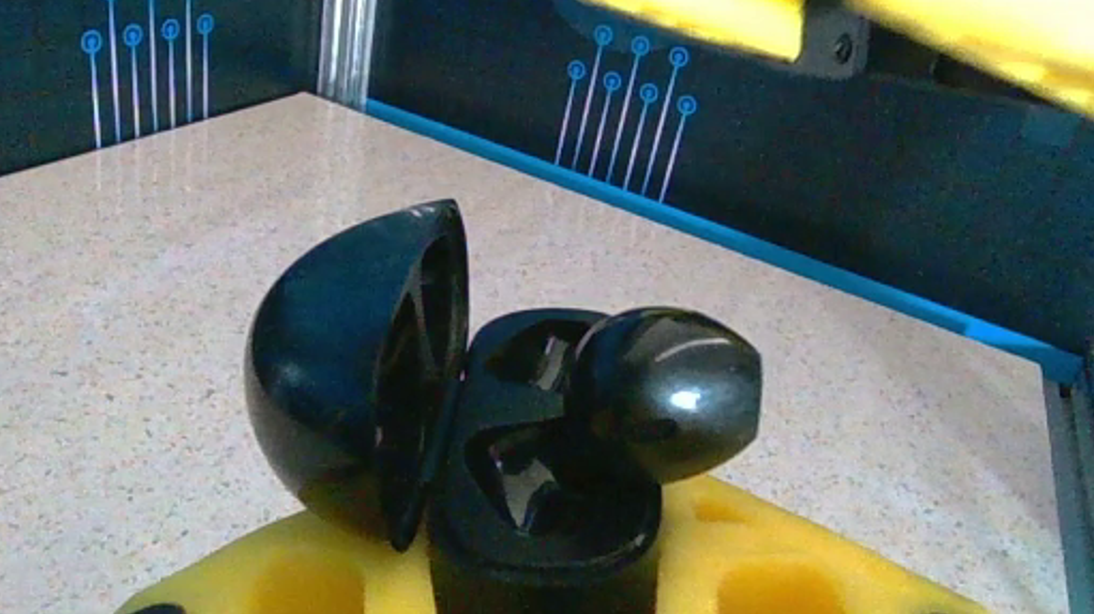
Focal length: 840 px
If this image were mirrored left-to-right, would the lid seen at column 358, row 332 then be to the right or left of the black earbud seen at column 662, row 381?
1: left
2: right
2

In the camera image, which one lacks the other on its left side: the lid or the black earbud seen at column 662, row 381?
1: the black earbud
2: the lid
2

